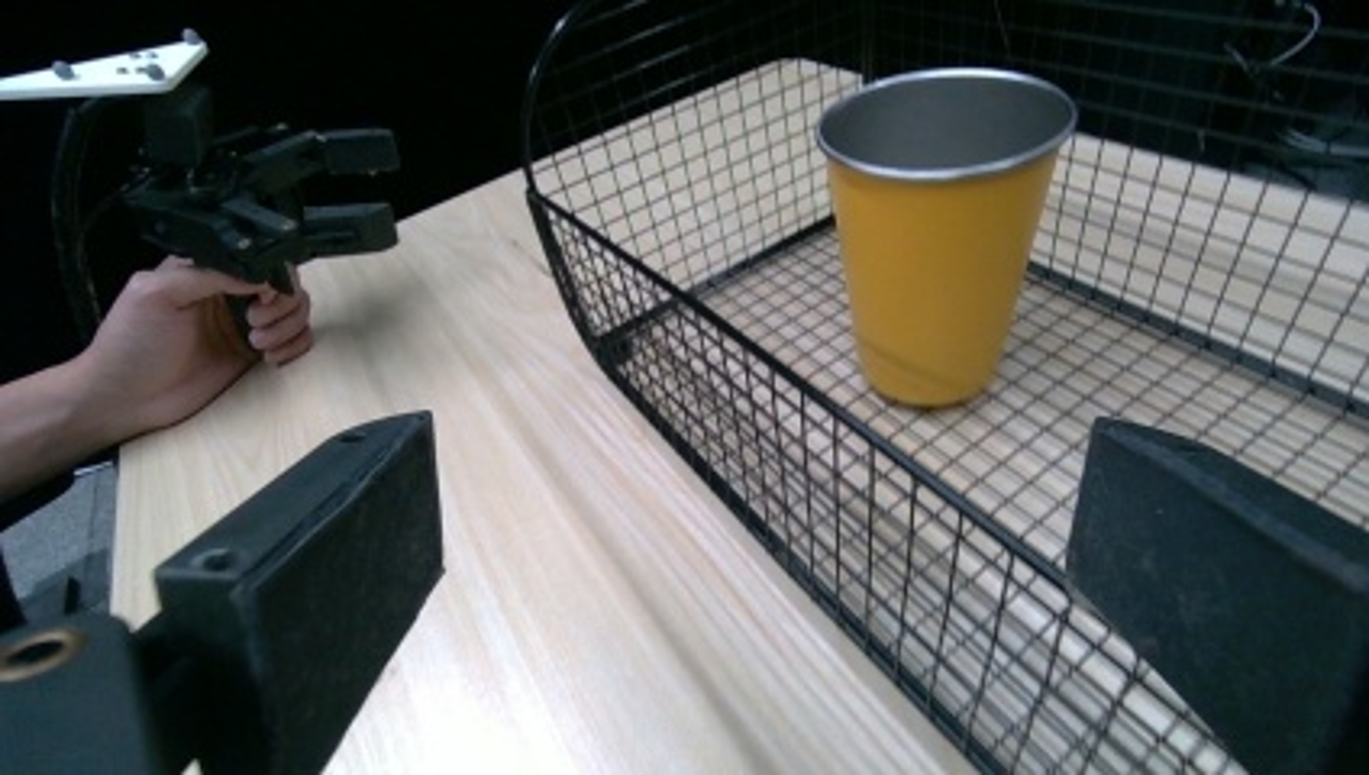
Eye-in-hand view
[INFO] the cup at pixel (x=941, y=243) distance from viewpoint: 9.1 in
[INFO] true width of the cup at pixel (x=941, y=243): 2.9 in
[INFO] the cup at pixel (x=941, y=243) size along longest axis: 5.0 in
